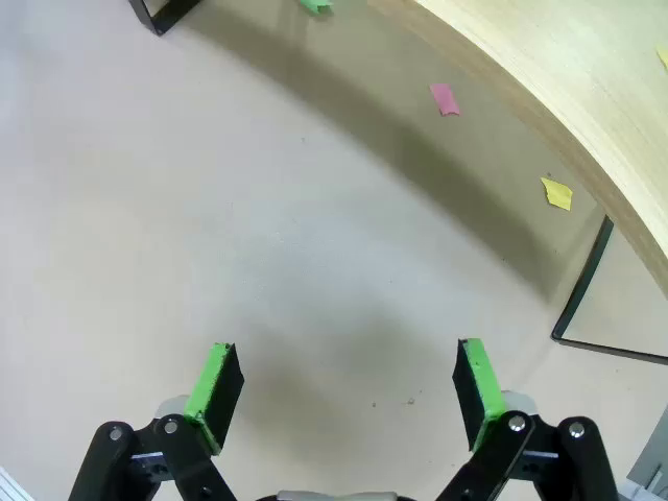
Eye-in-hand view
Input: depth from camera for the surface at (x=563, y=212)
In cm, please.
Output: 26.8 cm
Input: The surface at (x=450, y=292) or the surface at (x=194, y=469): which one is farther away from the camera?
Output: the surface at (x=450, y=292)
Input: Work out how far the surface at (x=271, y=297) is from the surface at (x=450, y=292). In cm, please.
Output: 12.2 cm
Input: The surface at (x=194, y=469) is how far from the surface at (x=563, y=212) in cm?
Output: 30.6 cm
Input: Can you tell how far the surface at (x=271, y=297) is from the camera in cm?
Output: 24.3 cm
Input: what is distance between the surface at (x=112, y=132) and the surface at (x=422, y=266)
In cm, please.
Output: 24.8 cm
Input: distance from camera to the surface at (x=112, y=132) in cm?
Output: 23.7 cm
